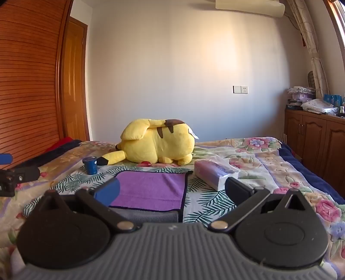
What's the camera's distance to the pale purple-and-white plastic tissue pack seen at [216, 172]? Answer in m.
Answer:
0.492 m.
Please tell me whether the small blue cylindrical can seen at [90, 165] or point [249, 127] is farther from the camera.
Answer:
Point [249, 127].
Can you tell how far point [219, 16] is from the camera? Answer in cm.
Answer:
142.0 cm.
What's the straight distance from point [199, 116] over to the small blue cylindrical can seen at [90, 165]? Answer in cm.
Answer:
136.7 cm.
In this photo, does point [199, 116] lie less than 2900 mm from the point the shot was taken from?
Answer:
Yes.
